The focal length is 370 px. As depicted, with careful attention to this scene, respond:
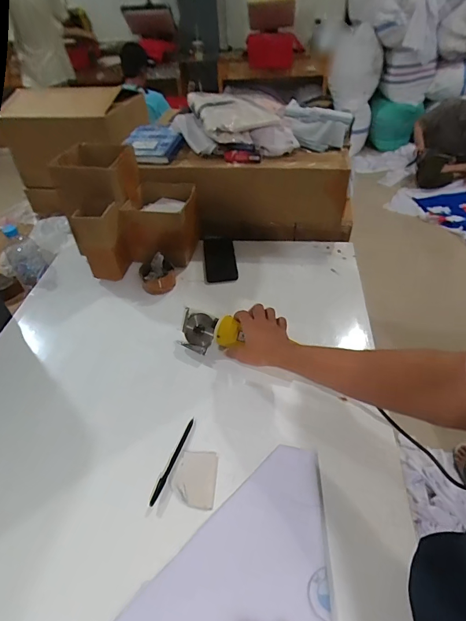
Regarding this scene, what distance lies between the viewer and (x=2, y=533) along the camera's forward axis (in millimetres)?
555

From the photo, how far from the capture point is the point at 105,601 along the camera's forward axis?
513mm

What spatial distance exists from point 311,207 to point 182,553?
2.627ft

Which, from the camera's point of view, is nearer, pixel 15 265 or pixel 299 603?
pixel 299 603

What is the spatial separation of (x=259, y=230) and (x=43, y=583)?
0.891 m

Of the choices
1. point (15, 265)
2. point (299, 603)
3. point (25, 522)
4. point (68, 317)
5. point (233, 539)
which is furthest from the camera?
point (15, 265)

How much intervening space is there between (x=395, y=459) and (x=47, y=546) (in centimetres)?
54.3

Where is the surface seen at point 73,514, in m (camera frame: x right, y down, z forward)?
(-0.255, 0.327, 0.590)

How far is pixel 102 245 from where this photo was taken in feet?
2.825

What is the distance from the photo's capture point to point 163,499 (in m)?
0.536

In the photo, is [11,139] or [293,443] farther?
[11,139]

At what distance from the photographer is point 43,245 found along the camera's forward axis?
1293 millimetres

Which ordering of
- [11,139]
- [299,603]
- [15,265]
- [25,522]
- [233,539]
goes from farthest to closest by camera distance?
[11,139], [15,265], [25,522], [233,539], [299,603]

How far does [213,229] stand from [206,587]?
33.86 inches

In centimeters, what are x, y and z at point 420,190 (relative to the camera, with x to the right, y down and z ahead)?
(126.3, -81.0, 249.2)

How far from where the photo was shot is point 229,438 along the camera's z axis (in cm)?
64.3

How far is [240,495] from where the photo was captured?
0.538 meters

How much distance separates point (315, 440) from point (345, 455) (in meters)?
0.049

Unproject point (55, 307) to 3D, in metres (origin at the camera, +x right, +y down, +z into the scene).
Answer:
(-0.419, -0.006, 0.871)

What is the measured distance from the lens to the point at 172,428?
66.9 centimetres

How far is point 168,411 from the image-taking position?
68.7 cm

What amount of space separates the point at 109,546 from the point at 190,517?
0.145 meters

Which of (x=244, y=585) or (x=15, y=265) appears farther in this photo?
(x=15, y=265)
